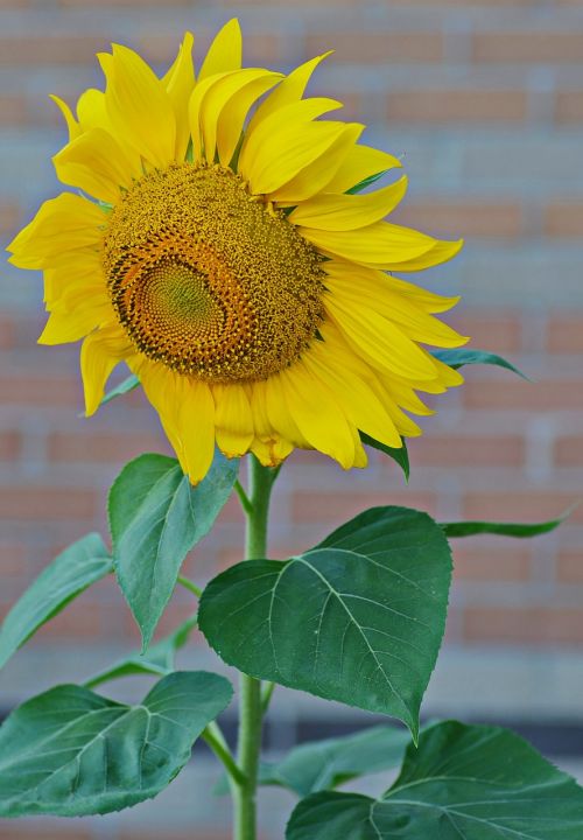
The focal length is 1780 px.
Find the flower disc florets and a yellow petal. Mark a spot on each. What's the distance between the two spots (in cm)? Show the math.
Flower disc florets: pixel (211, 274), depth ~ 78.7 cm
Yellow petal: pixel (388, 303), depth ~ 77.7 cm
Gap in the image plane ~ 7.9 cm
Depth gap = 78.7 - 77.7 = 1.0 cm
Total distance = sqrt(gap in the image plane**2 + depth gap**2) = sqrt(7.9**2 + 1.0**2) = 8.0 cm
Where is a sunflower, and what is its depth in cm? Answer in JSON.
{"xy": [239, 261], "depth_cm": 77.7}
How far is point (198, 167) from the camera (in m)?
0.783
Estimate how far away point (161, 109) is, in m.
0.764
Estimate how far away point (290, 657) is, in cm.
78.5
